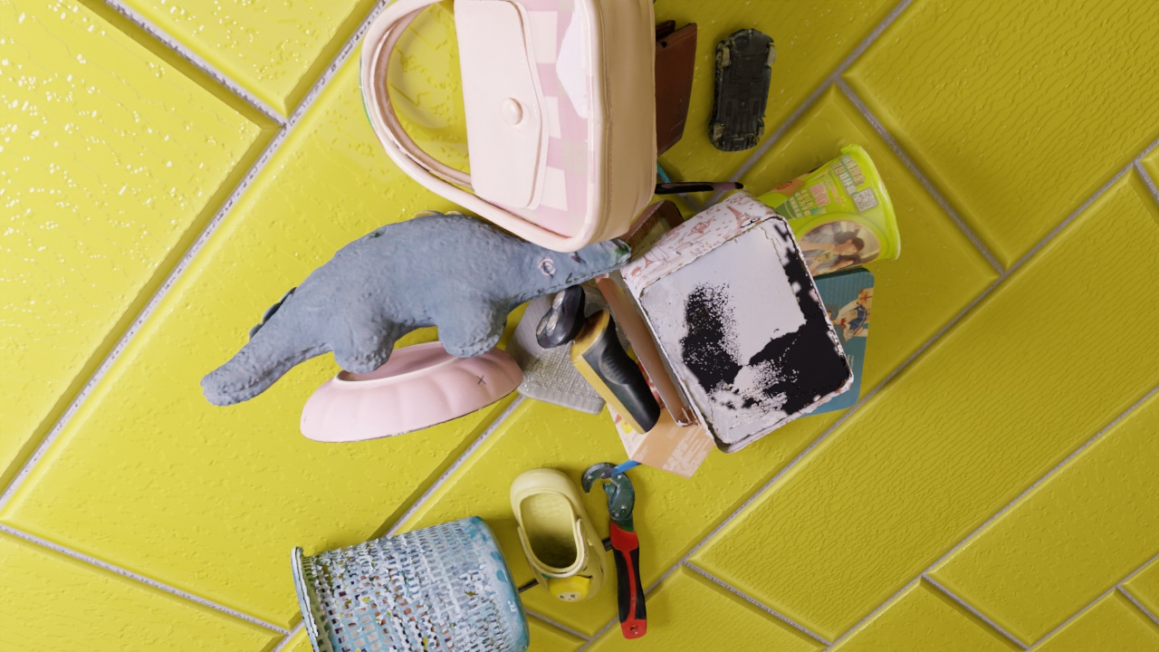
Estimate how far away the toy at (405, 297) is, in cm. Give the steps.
Edge pixels: (249, 332), (630, 256)
True size across the line of sight: about 32.0 cm
Size in the image = sqrt((630 - 249)^2 + (332 - 256)^2) = 389 px
Focal length: about 830 px
Depth = focal length * true size / size in the image = 830 * 32.0 / 389 = 68.3 cm
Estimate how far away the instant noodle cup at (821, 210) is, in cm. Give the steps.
Edge pixels: (835, 157), (894, 259)
True size across the line of sight: about 10.8 cm
Size in the image = sqrt((894 - 835)^2 + (259 - 157)^2) = 118 px
Depth = focal length * true size / size in the image = 830 * 10.8 / 118 = 76.0 cm
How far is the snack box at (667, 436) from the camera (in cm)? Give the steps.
Edge pixels: (609, 414), (715, 446)
True size across the line of sight: about 11.2 cm
Size in the image = sqrt((715 - 609)^2 + (446 - 414)^2) = 111 px
Depth = focal length * true size / size in the image = 830 * 11.2 / 111 = 83.7 cm
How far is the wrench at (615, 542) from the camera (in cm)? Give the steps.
Edge pixels: (599, 462), (645, 633)
True size across the line of sight: about 20.9 cm
Size in the image = sqrt((645 - 599)^2 + (633 - 462)^2) = 177 px
Depth = focal length * true size / size in the image = 830 * 20.9 / 177 = 98.0 cm
